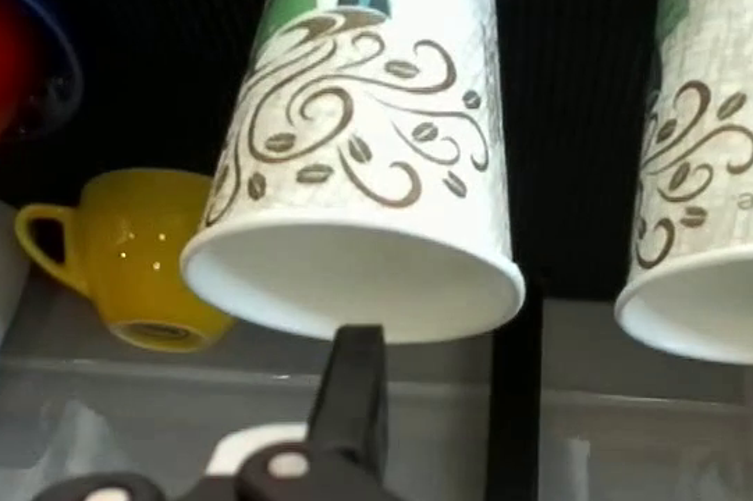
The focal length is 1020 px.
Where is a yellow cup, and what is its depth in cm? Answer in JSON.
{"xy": [128, 223], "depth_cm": 43.7}
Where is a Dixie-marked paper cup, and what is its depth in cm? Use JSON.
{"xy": [748, 285], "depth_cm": 27.0}
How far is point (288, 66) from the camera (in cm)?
24.7
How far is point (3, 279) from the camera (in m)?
0.478
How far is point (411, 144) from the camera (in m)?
0.233
